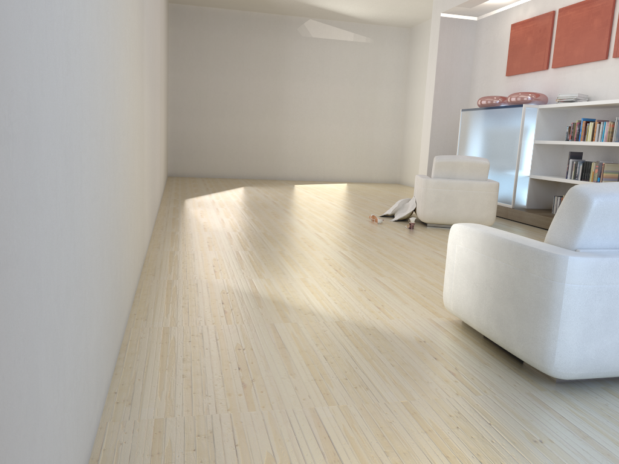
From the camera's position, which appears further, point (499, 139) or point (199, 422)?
point (499, 139)

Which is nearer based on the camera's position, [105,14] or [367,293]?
[105,14]

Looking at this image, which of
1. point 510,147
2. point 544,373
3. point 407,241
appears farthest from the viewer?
point 510,147

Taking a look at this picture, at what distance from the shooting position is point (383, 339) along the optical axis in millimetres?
2664

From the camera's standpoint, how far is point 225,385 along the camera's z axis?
6.88ft

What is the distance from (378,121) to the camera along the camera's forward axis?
1257 centimetres

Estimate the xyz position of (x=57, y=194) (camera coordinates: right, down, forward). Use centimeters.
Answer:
(-54, -8, 114)

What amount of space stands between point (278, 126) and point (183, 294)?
923 cm

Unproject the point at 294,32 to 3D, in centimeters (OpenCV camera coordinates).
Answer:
(-33, -439, 1177)

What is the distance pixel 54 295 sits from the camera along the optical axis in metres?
1.12

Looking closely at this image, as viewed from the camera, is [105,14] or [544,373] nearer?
[105,14]

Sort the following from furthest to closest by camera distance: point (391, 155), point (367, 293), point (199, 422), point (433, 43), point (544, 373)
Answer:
point (391, 155)
point (433, 43)
point (367, 293)
point (544, 373)
point (199, 422)

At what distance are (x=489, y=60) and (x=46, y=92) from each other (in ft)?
30.3

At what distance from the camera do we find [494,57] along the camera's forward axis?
8.99 meters

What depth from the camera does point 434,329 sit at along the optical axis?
2850 millimetres

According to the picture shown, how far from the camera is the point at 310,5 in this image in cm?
1066

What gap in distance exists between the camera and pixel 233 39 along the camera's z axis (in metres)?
11.5

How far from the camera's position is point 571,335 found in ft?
6.94

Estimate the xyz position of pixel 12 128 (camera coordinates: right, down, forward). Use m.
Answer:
(-0.46, -0.16, 0.83)

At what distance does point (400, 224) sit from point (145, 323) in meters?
4.26

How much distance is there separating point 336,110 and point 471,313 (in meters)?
10.1

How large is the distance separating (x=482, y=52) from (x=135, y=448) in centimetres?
928

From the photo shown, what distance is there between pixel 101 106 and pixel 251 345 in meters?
1.27
